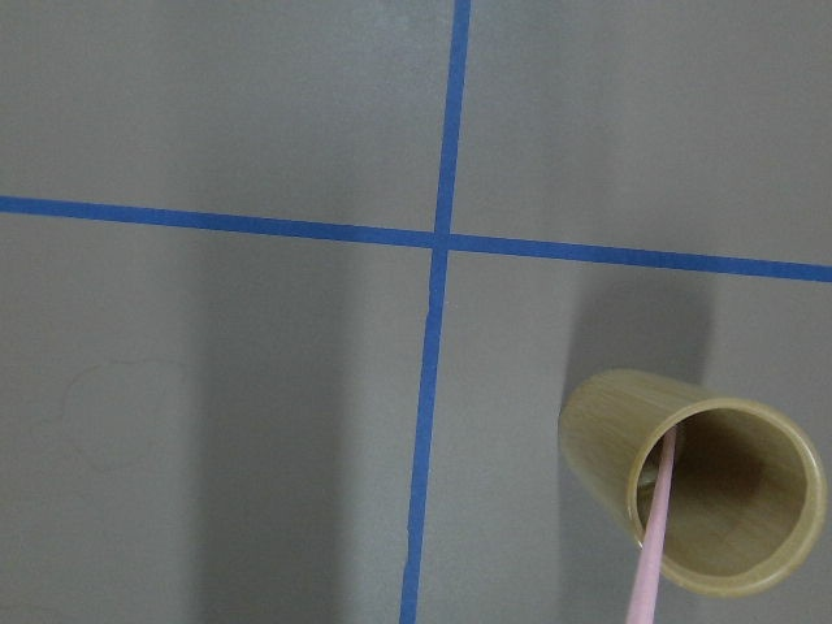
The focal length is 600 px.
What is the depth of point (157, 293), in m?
0.374
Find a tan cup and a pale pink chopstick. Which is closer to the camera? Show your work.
Tan cup: at (749, 484), depth ≈ 28.9 cm
Pale pink chopstick: at (645, 588), depth ≈ 21.4 cm
Depths: 21.4 < 28.9
Closer: pale pink chopstick
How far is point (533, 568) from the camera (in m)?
0.373
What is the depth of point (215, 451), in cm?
37.5
